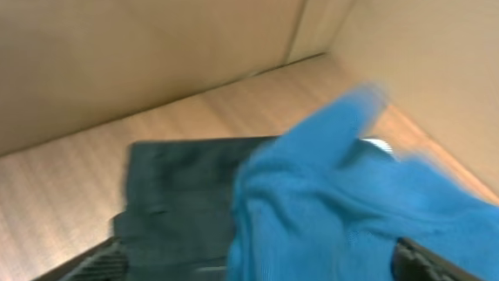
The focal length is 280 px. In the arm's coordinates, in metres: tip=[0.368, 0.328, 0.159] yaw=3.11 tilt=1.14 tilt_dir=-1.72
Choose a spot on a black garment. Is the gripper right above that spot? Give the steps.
Black garment: pixel (172, 225)
Spot straight below the gripper: below the picture
Error right in the picture ≈ -0.044 m
Error up in the picture ≈ 0.082 m
Picture right, in the arm's axes = (cos(yaw), sin(yaw)) = (cos(3.11), sin(3.11)) = (-1.000, 0.032)
Picture up, in the arm's axes = (-sin(yaw), cos(yaw)) = (-0.032, -1.000)
Move = error right × picture right + error up × picture up = -0.044 × (-1.000, 0.032) + 0.082 × (-0.032, -1.000) = (0.041, -0.083) m
New position = tip + move = (0.368, 0.328) + (0.041, -0.083) = (0.409, 0.245) m
Length of the move = √(0.041² + (-0.083)²) = 0.093 m
Lined up (within 0.02 m)? 0.093 ≥ 0.02, so no
